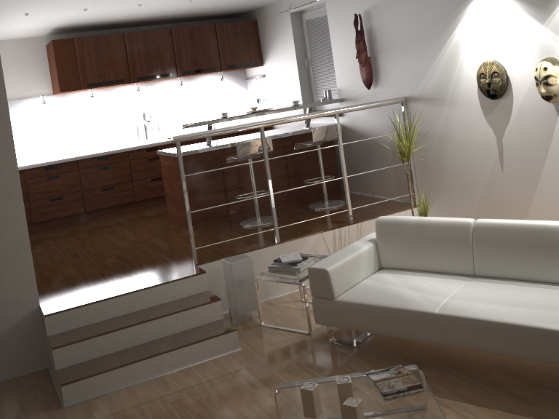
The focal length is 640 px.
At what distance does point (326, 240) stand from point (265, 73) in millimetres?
3513

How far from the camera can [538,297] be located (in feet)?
12.5

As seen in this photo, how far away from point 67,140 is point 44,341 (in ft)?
12.8

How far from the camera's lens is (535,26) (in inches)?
178

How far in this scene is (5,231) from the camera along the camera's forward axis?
4561 millimetres

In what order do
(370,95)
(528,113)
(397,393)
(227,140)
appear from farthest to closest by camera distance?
(227,140) → (370,95) → (528,113) → (397,393)

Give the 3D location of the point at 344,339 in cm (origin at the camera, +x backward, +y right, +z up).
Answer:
(-461, 44, -88)

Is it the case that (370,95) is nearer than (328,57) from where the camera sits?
Yes

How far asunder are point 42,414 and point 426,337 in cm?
238

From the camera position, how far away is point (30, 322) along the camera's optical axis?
15.5 feet

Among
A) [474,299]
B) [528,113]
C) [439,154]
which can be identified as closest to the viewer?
[474,299]

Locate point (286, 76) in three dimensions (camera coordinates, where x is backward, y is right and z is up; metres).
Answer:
(-8.02, 0.09, 1.69)

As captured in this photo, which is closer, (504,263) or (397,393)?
(397,393)

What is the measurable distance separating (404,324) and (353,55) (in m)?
3.47

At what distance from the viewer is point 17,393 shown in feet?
14.6

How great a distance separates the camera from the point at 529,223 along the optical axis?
4079 mm

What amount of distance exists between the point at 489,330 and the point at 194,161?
3637mm

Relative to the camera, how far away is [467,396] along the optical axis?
3.68 m

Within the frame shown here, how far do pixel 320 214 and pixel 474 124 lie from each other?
1.78 meters

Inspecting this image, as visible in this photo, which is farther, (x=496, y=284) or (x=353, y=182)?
(x=353, y=182)

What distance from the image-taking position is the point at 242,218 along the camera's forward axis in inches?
264

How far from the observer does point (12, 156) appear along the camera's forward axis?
14.8 feet

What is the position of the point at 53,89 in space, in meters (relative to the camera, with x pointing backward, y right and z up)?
(-7.85, -2.86, 1.51)
